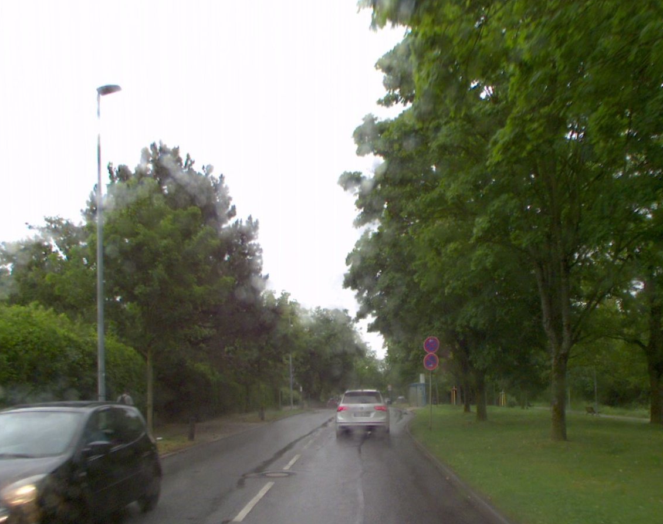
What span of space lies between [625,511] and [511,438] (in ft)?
31.5

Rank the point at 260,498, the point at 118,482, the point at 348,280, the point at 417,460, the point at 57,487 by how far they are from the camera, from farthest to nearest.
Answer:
the point at 348,280
the point at 417,460
the point at 260,498
the point at 118,482
the point at 57,487

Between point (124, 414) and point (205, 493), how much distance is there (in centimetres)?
180

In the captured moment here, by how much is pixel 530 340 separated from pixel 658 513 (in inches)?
587

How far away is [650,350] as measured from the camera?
22.5 metres

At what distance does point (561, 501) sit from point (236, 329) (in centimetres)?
2035

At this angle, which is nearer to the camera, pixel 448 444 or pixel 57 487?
pixel 57 487

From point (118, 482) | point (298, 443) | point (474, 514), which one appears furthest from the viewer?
point (298, 443)

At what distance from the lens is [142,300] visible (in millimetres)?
16086

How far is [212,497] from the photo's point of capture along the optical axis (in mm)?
7697

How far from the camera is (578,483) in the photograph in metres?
7.34

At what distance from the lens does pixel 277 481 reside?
30.1 ft

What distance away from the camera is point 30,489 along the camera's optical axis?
5177mm

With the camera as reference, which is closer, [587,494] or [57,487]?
[57,487]

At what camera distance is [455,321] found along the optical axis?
944 inches

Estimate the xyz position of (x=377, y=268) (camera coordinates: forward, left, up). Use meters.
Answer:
(24.49, -1.91, -0.36)

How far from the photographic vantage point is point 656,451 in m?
10.1

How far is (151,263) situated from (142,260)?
238 mm

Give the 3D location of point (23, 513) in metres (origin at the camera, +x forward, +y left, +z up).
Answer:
(5.09, 2.99, -2.37)

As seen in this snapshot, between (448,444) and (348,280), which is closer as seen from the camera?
(448,444)

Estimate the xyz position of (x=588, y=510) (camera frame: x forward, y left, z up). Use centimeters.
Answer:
(564, -271, -256)

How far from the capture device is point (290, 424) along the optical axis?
26.4 m

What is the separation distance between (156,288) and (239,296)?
858cm
